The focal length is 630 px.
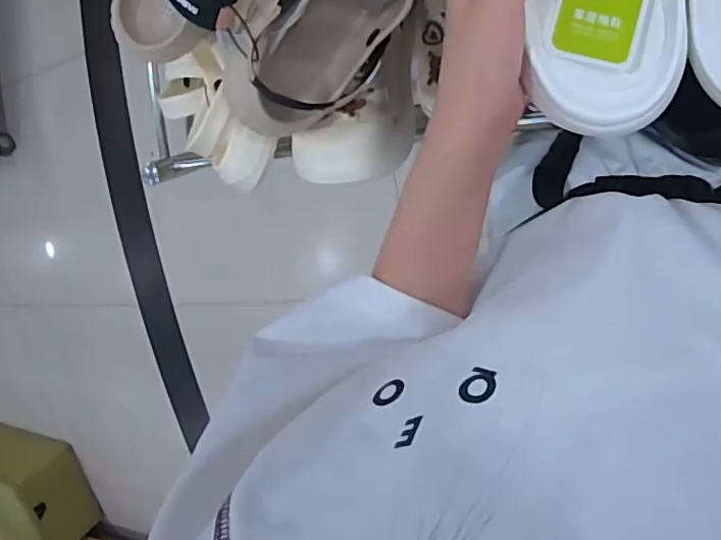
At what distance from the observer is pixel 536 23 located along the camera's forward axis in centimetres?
27.9

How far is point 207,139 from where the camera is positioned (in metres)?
0.531

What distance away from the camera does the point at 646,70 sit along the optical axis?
26.7cm

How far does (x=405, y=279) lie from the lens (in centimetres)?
34.0

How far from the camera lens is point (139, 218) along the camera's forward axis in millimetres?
1799

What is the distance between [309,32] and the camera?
0.440 m

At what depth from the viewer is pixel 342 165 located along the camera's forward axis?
19.07 inches

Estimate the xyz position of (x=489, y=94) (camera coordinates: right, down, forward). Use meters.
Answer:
(0.059, -0.081, 0.277)

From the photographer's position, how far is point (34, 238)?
6.692 feet

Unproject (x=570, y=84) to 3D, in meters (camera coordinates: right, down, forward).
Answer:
(0.099, -0.088, 0.277)

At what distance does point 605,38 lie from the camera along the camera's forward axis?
10.46 inches
